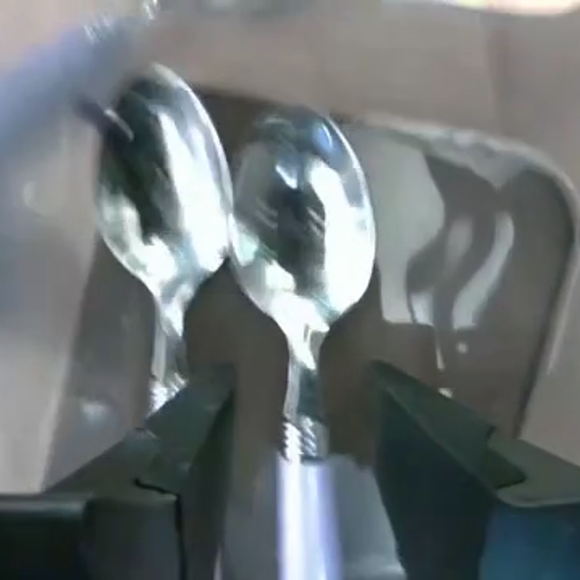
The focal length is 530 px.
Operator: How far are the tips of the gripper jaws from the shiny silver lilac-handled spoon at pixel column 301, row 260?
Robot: 2.6cm
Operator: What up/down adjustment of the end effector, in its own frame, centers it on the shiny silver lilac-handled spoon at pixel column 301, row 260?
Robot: up 2.5cm
